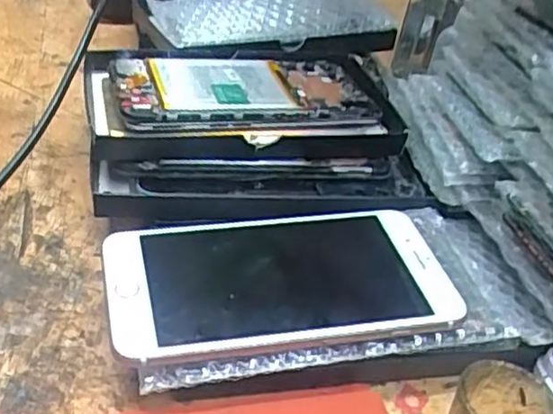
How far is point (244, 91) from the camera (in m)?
0.416
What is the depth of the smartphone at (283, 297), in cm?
30.8
